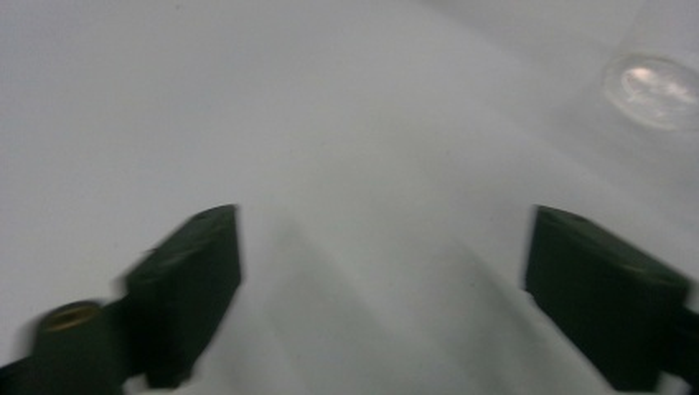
Locate the cup and estimate the distance from the camera (centimetres).
Answer: column 655, row 88, 15.6 cm
camera to the surface at column 218, row 270 distance pls
Use a full sentence.
Answer: In camera coordinates, the surface at column 218, row 270 has a depth of 7.5 cm.
Order the surface at column 200, row 46 and the surface at column 465, row 262 by distance to the camera: which is closest? Use a full sentence.
Answer: Depth-wise, of the surface at column 200, row 46 and the surface at column 465, row 262, the nearer is the surface at column 465, row 262.
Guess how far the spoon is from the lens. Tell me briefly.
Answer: No spoon in view, so I can't say.
